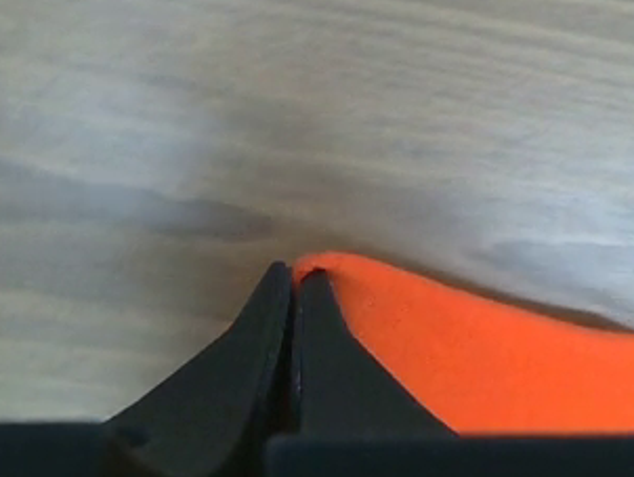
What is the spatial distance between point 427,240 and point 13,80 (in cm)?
10.4

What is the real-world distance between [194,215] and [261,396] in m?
0.11

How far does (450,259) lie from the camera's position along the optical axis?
201 millimetres

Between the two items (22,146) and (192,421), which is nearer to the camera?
(192,421)

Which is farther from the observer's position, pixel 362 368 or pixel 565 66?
pixel 565 66

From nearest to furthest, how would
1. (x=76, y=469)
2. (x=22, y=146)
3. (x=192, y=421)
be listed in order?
(x=76, y=469) → (x=192, y=421) → (x=22, y=146)

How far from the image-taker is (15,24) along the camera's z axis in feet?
0.60

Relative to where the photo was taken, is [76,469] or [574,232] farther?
[574,232]

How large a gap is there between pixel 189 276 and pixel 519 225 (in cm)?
8.1

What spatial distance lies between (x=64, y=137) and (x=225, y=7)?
0.157ft

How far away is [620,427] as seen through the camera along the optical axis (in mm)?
207

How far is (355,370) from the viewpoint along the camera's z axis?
9.5cm

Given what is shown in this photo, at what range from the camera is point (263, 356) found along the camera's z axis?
10.0 centimetres

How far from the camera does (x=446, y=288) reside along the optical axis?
0.658 ft

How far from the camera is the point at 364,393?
0.09 m

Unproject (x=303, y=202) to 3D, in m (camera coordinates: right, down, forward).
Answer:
(-0.003, -0.009, 0.196)

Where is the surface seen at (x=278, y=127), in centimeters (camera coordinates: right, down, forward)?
(-0.9, -2.6, 19.3)

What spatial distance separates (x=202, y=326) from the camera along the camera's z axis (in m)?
0.20

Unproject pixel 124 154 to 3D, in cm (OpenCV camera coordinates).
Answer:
(-4.4, -2.0, 19.1)

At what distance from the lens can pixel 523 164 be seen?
0.20 m

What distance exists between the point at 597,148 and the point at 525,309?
0.144 ft

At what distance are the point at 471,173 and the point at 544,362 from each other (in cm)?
5.0

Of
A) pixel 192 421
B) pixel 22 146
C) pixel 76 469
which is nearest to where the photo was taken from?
pixel 76 469
